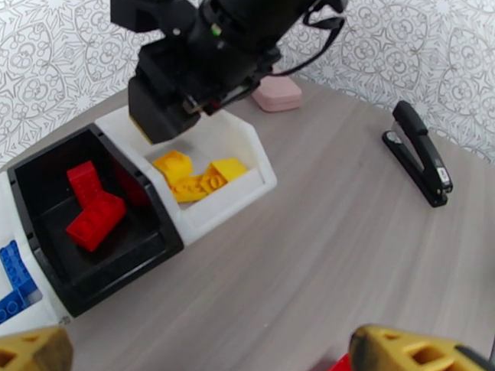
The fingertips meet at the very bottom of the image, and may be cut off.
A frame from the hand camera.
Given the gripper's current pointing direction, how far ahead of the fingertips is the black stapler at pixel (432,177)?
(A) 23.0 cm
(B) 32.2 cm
A

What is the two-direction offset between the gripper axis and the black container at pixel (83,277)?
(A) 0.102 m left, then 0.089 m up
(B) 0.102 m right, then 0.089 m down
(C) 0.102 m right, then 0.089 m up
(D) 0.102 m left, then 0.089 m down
D

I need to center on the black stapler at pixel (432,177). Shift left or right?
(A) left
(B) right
B

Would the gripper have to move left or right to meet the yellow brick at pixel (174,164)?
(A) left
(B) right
A

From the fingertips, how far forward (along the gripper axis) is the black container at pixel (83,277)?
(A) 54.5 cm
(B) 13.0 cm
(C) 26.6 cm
B

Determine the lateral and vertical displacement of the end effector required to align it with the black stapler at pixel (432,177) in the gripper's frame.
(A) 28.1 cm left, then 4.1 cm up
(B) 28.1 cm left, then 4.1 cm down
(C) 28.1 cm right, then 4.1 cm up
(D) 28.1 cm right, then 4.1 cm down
D

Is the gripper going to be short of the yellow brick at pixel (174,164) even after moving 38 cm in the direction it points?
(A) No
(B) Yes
A

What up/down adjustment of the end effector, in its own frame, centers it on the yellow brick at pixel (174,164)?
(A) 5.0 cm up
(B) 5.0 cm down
B

